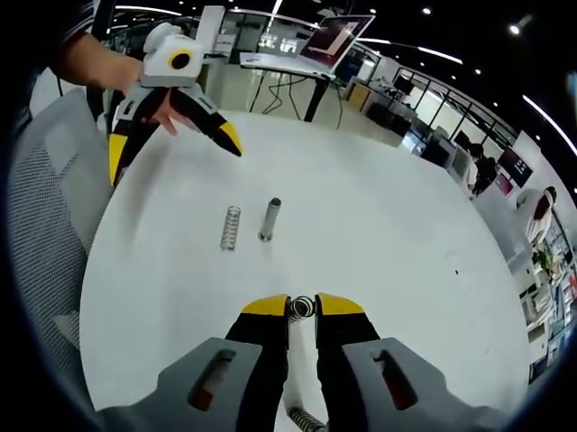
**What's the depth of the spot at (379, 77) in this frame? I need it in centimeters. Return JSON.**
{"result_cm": 412.7}

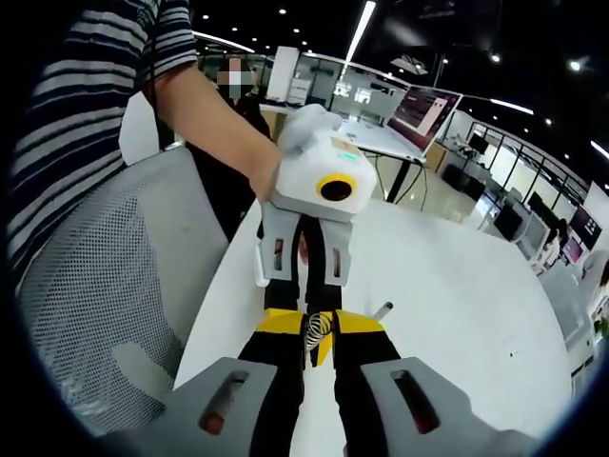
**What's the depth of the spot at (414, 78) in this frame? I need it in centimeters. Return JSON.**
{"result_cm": 384.1}

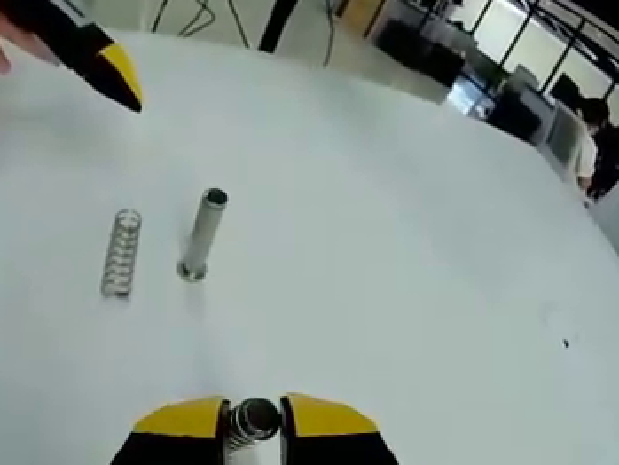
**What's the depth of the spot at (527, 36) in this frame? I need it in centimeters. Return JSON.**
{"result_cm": 418.7}

